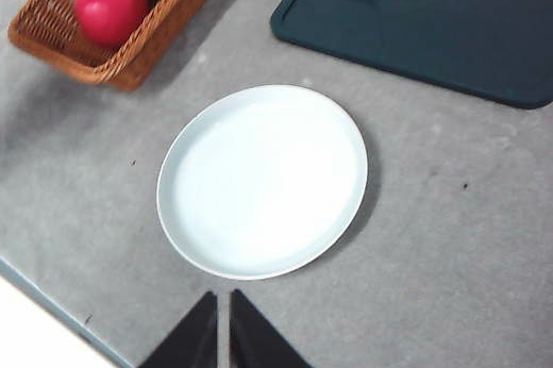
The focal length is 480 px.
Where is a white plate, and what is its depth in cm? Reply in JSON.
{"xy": [262, 180], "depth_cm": 42.3}
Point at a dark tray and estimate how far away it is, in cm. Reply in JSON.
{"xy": [425, 16], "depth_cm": 43.7}
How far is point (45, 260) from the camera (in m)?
0.474
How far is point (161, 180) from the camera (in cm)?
44.5
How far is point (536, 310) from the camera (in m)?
0.315
